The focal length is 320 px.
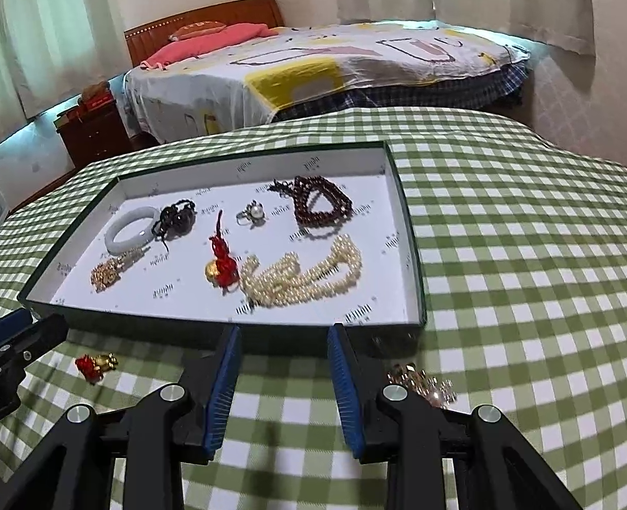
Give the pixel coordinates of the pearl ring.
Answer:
(252,214)

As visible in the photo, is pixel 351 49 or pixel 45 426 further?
pixel 351 49

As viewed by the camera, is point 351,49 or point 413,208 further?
point 351,49

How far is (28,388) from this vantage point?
0.162 meters

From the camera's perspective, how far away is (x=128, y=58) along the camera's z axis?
1706 mm

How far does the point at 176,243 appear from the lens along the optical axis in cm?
27.1

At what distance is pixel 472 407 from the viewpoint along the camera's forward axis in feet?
0.460

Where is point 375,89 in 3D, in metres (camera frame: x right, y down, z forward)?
(0.153, -0.389, 0.673)

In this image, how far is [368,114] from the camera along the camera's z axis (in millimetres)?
484

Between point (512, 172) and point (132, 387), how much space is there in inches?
16.16

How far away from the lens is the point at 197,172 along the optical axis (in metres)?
0.331

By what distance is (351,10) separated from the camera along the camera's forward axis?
1.639 metres

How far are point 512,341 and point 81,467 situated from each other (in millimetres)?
211

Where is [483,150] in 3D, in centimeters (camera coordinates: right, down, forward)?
(20.9, -12.5, 33.3)

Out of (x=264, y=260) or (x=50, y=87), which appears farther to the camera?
(x=50, y=87)

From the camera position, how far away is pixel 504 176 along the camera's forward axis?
0.968 feet

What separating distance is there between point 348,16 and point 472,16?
36.42 inches

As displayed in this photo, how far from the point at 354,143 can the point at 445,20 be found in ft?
5.419
